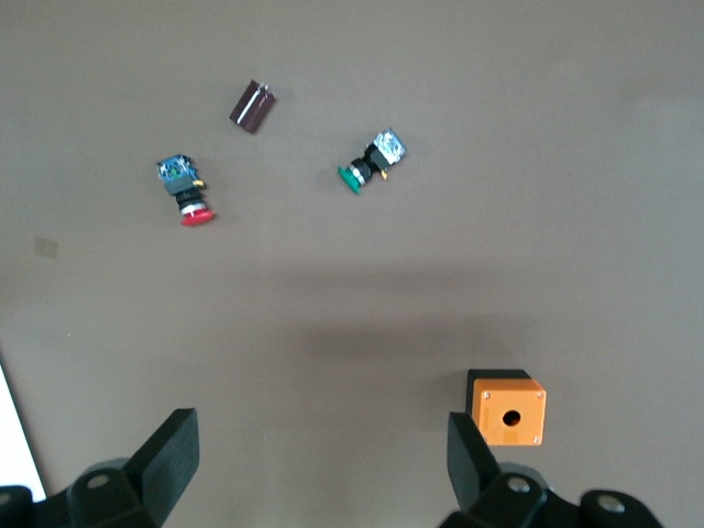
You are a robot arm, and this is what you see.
(1) Would the orange box at column 507, row 400 be on the right or left hand side of a person looking over the camera's shoulder?
Solution: Right.
(2) If the wrist camera were remounted upside down, on which side of the dark maroon block at column 255, row 103 would the gripper show up in its photos, left or right?
Solution: Left.
